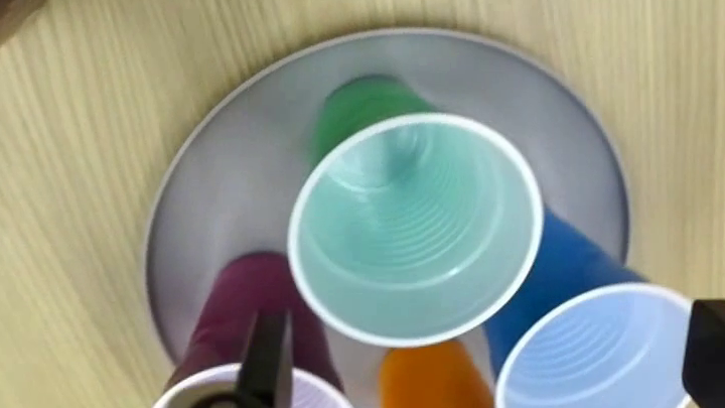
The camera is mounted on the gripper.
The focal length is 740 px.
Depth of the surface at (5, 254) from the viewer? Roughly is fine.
Approx. 38 centimetres.
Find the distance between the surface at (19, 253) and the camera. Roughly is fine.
Approx. 38 centimetres.
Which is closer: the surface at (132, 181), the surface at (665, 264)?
The surface at (132, 181).
